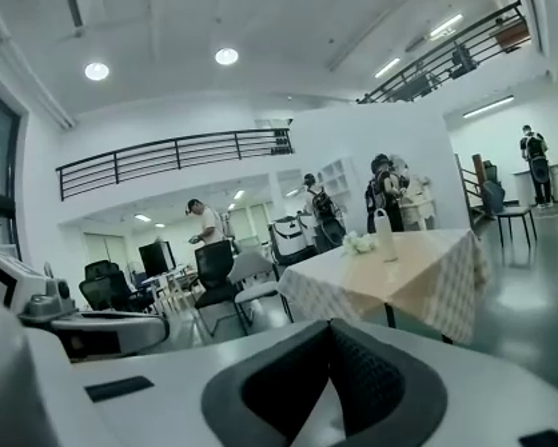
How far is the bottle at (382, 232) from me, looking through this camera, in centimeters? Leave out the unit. 70.6
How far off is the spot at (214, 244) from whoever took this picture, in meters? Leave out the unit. 2.577
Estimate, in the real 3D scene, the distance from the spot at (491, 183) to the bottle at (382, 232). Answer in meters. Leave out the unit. 2.377
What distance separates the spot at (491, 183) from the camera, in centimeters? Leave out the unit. 156.5
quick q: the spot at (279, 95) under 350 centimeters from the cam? no
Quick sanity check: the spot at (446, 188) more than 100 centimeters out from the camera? yes
